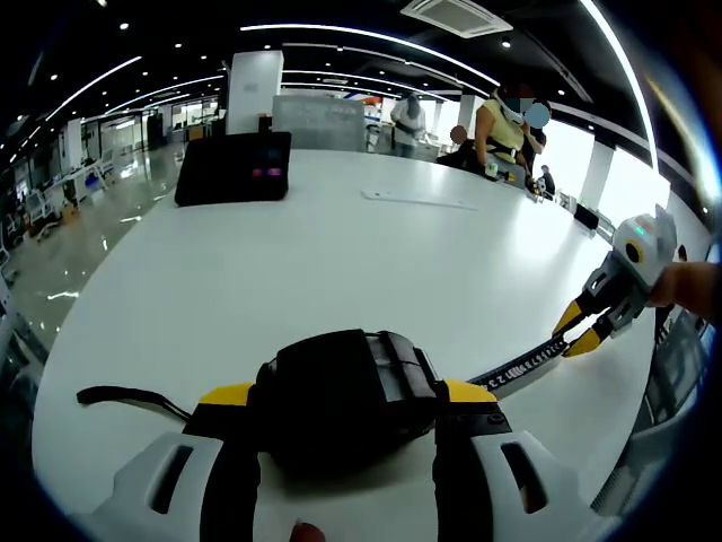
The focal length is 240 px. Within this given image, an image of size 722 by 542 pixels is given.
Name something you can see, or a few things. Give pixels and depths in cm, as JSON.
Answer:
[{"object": "tape measure case", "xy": [351, 383], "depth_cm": 7.4}]

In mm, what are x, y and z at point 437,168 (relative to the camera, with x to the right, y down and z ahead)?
(374, -490, 977)

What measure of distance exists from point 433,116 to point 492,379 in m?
6.97

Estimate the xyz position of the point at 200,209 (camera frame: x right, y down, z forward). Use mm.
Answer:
(-286, -121, 360)

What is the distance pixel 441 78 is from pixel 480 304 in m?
6.33

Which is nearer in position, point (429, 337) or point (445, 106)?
point (429, 337)

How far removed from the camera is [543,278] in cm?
32.8

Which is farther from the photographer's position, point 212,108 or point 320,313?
point 212,108

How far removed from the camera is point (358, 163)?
2.557 ft

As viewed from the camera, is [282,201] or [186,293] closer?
[186,293]

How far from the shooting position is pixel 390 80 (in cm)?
485.7

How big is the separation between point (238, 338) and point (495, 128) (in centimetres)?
173.9

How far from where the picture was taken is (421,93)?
5.00 meters

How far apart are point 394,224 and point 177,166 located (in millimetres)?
5044

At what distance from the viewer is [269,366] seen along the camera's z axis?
0.09 metres

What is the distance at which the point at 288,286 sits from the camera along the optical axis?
23.5 centimetres

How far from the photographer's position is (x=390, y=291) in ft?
0.81

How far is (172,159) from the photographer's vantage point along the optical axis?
11.459 ft
